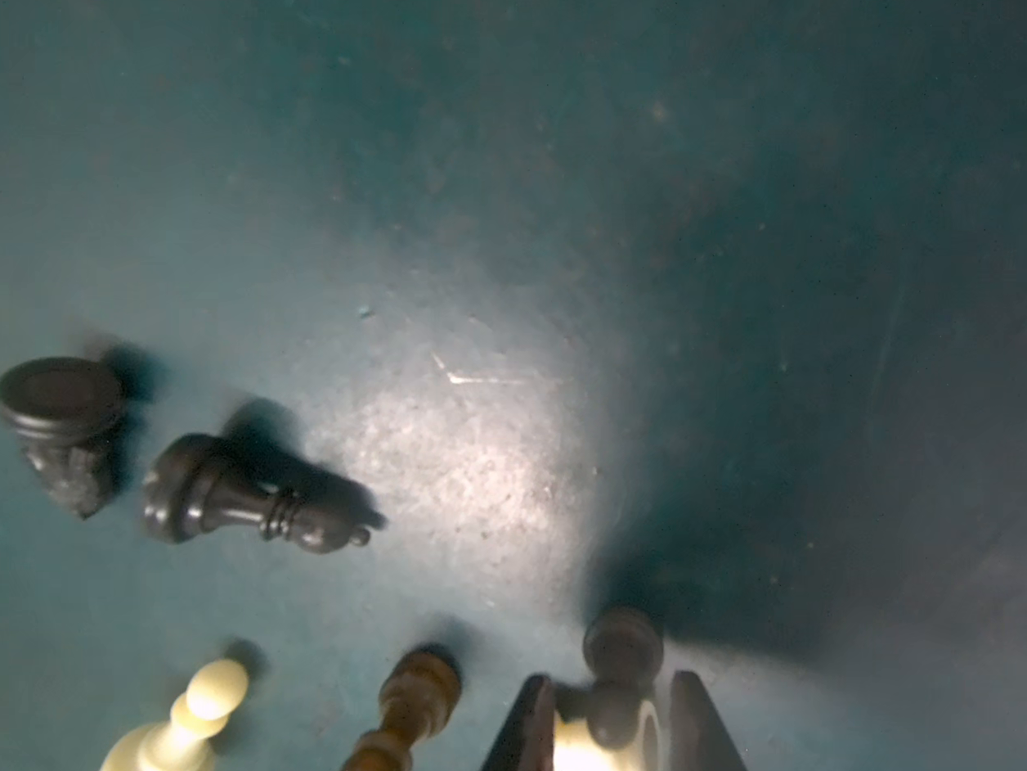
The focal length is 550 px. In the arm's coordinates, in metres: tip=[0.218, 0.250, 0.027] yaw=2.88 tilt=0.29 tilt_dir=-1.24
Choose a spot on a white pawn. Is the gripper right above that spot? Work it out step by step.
White pawn: at (156, 769)
Spot straight below the gripper: (598, 712)
Offset right in the image ≈ -0.100 m
Offset up in the image ≈ -0.033 m
Image right, in the arm's axes = (cos(yaw), sin(yaw)) = (cos(2.88), sin(2.88)) = (-0.966, 0.259)
Image up, in the arm's axes = (-sin(yaw), cos(yaw)) = (-0.259, -0.966)
Move = offset right * image right + offset up * image up = -0.100 * (-0.966, 0.259) + (-0.033) * (-0.259, -0.966) = (0.105, 0.006) m
Goal = tip + move = (0.218, 0.250) + (0.105, 0.006) = (0.323, 0.256) m
Distance to move = sqrt(0.105^2 + 0.006^2) = 0.105 m
Lined up (within 0.02 m)? 0.105 >= 0.02, so no
